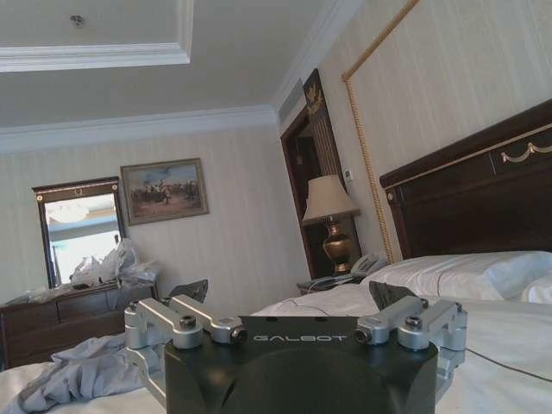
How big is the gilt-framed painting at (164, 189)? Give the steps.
True span ≈ 79.0 cm
Edge pixels: (125, 196), (204, 184)
Span in the image = √((204 − 125)² + (196 − 184)²) = 80 px
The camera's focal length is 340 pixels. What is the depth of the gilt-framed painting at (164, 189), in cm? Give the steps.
Distance = focal length × true span ÷ span in the image = 340 × 79.0 ÷ 80 = 335.8 cm
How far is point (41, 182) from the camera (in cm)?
320.9
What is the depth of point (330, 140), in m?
2.751
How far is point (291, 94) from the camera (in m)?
3.389
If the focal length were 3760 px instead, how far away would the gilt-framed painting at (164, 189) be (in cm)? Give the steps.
Distance = focal length × true span ÷ span in the image = 3760 × 79.0 ÷ 80 = 3713.0 cm
